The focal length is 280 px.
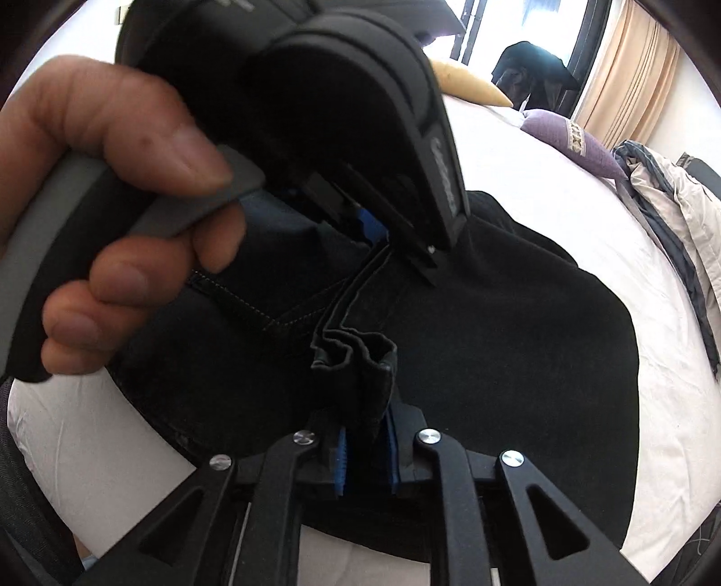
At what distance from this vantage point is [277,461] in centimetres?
6.5

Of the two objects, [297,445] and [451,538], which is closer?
[451,538]

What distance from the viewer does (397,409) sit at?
0.094 m

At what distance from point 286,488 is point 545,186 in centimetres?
51.1

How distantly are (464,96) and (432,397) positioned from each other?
90.4cm

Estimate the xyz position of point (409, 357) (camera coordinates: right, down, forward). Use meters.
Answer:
(0.024, 0.022, 0.136)

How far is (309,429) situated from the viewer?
84 millimetres

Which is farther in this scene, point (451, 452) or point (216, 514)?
point (451, 452)

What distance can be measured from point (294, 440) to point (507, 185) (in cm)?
38.3

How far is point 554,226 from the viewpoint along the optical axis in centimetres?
28.4

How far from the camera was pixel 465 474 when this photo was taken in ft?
0.195

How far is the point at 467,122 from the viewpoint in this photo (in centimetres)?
45.0

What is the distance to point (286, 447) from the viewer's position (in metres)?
0.072

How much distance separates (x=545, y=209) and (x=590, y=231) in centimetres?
11.2

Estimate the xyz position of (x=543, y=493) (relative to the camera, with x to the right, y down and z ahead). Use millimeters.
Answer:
(48, 48, 50)

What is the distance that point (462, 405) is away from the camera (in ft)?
0.428

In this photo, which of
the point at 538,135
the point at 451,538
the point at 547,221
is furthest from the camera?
the point at 538,135
